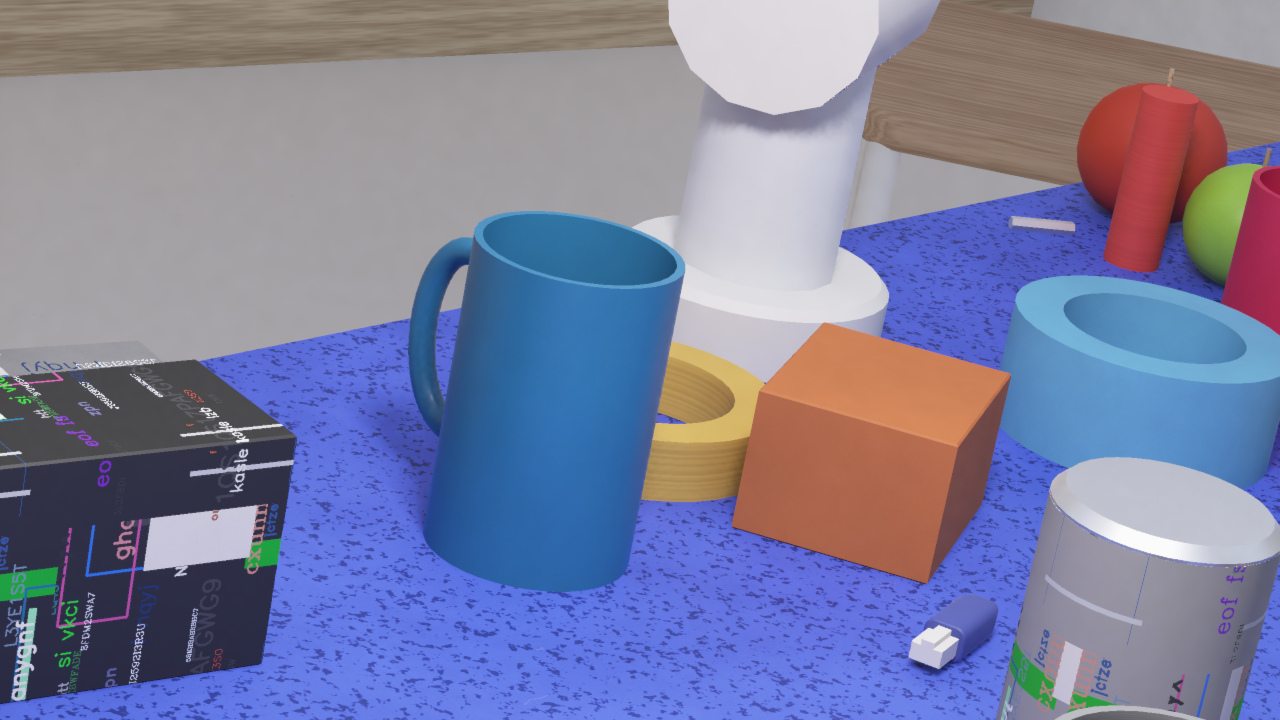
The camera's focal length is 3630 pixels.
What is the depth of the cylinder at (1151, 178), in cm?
165.6
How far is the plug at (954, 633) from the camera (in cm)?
123.4
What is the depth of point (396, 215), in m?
3.888
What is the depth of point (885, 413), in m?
1.310
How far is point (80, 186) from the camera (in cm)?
379.4
